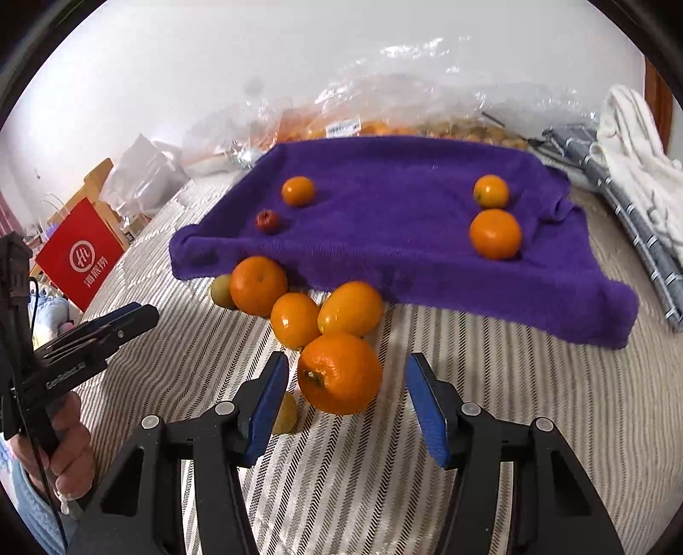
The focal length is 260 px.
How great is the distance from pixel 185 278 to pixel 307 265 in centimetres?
14.3

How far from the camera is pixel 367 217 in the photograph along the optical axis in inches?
8.84

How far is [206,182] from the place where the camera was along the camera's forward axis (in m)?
0.383

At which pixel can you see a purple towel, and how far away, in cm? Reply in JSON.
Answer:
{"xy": [406, 222], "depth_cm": 21.1}

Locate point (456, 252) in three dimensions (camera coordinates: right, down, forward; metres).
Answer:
(0.081, -0.028, 0.181)

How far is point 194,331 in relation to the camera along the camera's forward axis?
0.597 ft

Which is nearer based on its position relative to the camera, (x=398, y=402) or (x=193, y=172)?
(x=398, y=402)

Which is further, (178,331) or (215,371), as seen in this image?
(178,331)

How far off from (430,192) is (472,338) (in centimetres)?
15.4

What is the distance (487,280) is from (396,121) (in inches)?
11.38

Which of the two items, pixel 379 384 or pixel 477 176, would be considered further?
pixel 477 176

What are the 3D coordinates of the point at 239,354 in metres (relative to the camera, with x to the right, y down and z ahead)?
(-0.072, 0.043, 0.164)

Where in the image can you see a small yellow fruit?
(285,414)

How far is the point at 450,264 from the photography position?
0.450 ft

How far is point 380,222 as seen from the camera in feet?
0.712

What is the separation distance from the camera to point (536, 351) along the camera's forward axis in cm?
12.8

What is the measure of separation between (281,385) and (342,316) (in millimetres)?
53

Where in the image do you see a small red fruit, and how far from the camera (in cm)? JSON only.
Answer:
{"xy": [267, 220], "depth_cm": 22.0}

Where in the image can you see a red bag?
[81,256]

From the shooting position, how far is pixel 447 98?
10.85 inches

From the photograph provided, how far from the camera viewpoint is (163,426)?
0.198 ft
